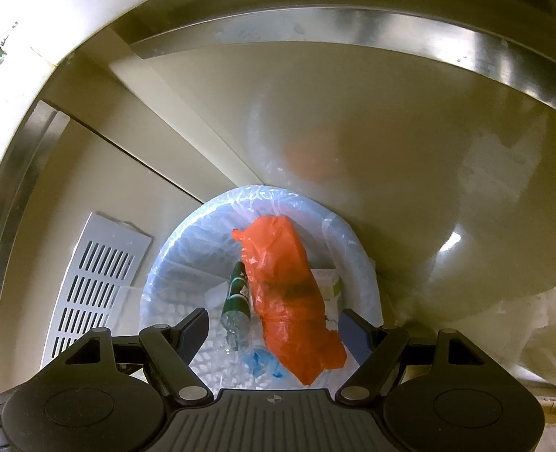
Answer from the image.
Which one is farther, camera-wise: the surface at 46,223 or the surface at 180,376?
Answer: The surface at 46,223.
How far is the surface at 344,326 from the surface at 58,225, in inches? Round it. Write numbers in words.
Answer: Nine inches.
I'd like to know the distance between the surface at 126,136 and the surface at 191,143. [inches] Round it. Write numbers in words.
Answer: Three inches.
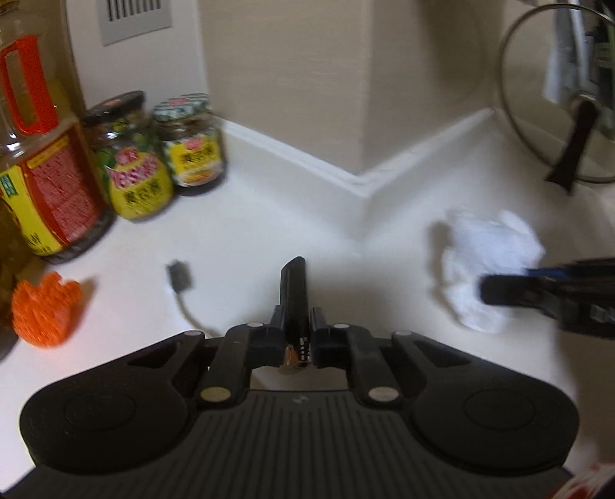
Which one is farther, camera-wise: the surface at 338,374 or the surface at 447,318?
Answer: The surface at 447,318.
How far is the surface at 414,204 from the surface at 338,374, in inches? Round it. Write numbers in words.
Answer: Seven inches.
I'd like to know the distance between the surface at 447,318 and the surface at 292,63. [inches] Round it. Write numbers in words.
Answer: Eight inches.
